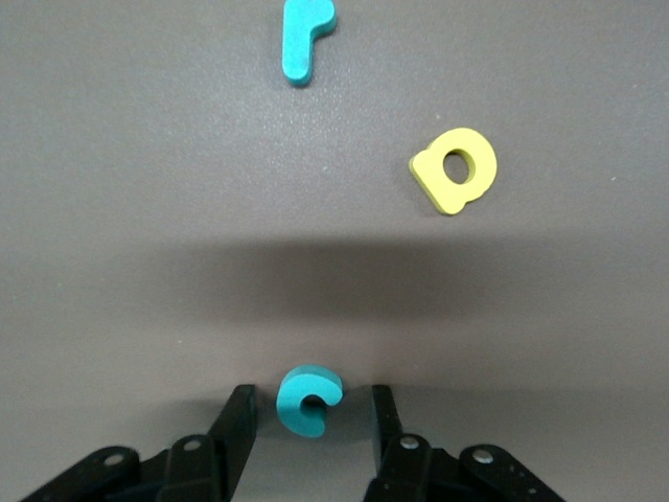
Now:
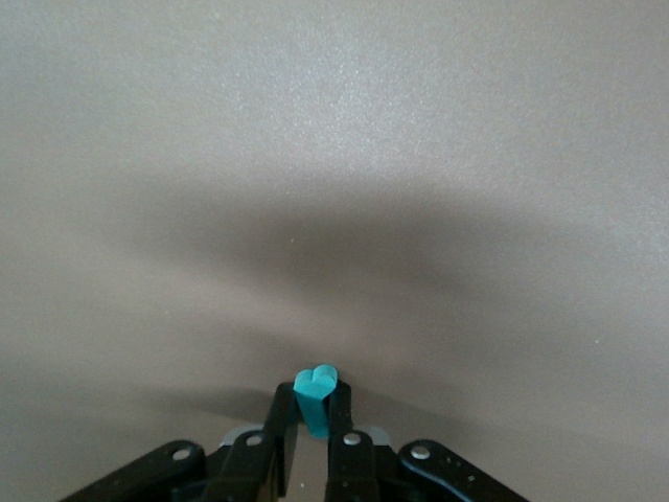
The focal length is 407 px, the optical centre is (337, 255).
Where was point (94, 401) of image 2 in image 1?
[62, 152]
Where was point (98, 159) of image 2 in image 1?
out of view
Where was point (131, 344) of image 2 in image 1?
[77, 63]
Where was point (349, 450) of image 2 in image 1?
on the gripper
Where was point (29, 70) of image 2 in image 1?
out of view
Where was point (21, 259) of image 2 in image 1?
out of view
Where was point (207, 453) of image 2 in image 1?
on the gripper
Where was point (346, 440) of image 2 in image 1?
on the gripper
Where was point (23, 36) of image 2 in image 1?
out of view
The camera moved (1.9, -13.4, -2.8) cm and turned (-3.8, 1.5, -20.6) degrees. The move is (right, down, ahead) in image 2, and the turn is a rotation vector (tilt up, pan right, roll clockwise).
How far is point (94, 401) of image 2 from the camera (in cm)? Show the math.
Match in image 1: (62, 152)
Lens distortion: small
Corrected for the turn = (62, 152) rotated by (3.8, -1.5, 20.6) degrees = (100, 24)
Parallax in y = 24 - 401 = -377 px
Pixels from centre = 24 - 255 = -231 px
Depth = (focal length * move down - pixels from centre * move ahead) / parallax = (407 * (-13.4) - (-231) * (-2.8)) / (-377) = (-5453.8 - 646.8) / (-377) = -6100.6 / (-377) = 16.2 cm
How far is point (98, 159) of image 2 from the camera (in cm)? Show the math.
Match in image 1: out of view, so can't triangulate
Estimated depth ~ 14.1 cm
